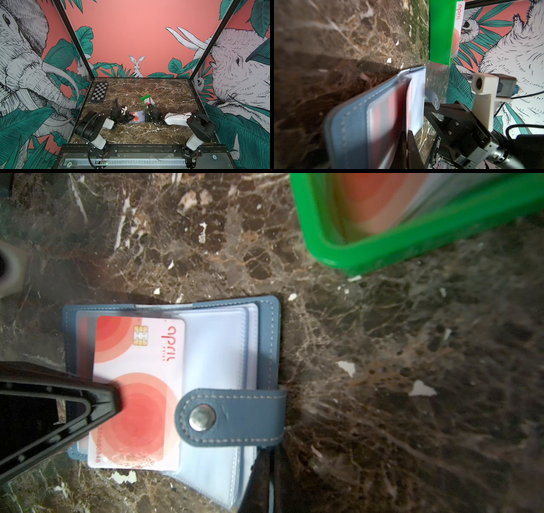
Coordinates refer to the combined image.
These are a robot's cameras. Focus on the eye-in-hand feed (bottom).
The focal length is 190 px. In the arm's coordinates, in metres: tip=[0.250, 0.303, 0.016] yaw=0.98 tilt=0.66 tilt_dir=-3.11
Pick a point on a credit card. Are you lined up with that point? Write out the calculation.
Credit card: at (147, 356)
Spot straight below the gripper: (270, 456)
Gap right in the image: about -0.071 m
Gap up in the image: about 0.047 m
Image right, in the arm's axes = (cos(yaw), sin(yaw)) = (cos(0.98), sin(0.98)) = (0.557, 0.830)
Image up, in the arm's axes = (-sin(yaw), cos(yaw)) = (-0.830, 0.557)
Move = gap right * image right + gap up * image up = -0.071 * (0.557, 0.830) + 0.047 * (-0.830, 0.557) = (-0.079, -0.033) m
Target = tip + move = (0.250, 0.303) + (-0.079, -0.033) = (0.171, 0.270) m
Length of the move = sqrt((-0.079)^2 + (-0.033)^2) = 0.086 m
Lined up (within 0.02 m)? 0.086 >= 0.02, so no
